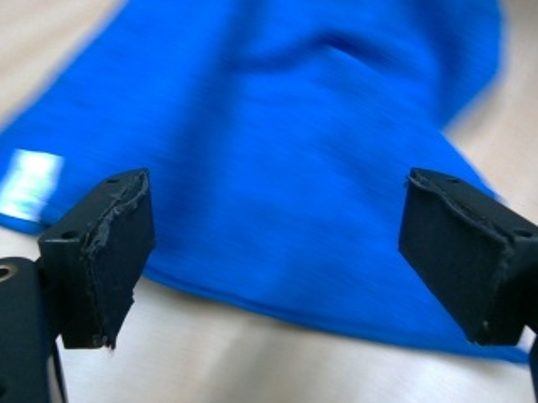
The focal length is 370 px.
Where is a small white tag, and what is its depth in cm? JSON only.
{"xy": [27, 187], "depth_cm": 17.7}
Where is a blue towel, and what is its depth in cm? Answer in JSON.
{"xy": [279, 103], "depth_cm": 20.6}
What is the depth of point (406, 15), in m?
0.25
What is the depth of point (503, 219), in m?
0.08
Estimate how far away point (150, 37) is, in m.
0.23
